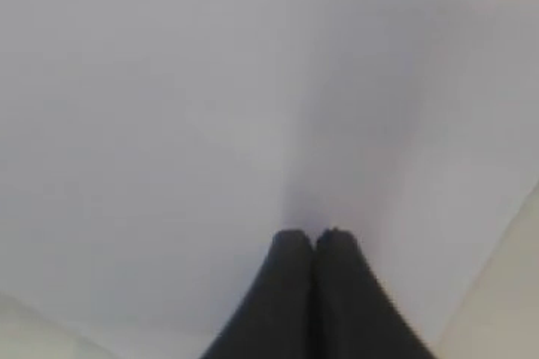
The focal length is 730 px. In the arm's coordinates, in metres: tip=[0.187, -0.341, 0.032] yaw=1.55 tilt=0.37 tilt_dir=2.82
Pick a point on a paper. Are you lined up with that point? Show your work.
Paper: pixel (164, 15)
Where the gripper would land: (305, 271)
Gap right in the picture ≈ -0.025 m
Gap up in the picture ≈ 0.044 m
Picture right, in the arm's axes = (cos(yaw), sin(yaw)) = (cos(1.55), sin(1.55)) = (0.021, 1.000)
Picture up, in the arm's axes = (-sin(yaw), cos(yaw)) = (-1.000, 0.021)
Move = gap right × picture right + gap up × picture up = -0.025 × (0.021, 1.000) + 0.044 × (-1.000, 0.021) = (-0.045, -0.024) m
Goal = tip + move = (0.187, -0.341) + (-0.045, -0.024) = (0.142, -0.365) m
Length of the move = √((-0.045)² + (-0.024)²) = 0.051 m
Lined up (within 0.02 m)? 0.051 ≥ 0.02, so no
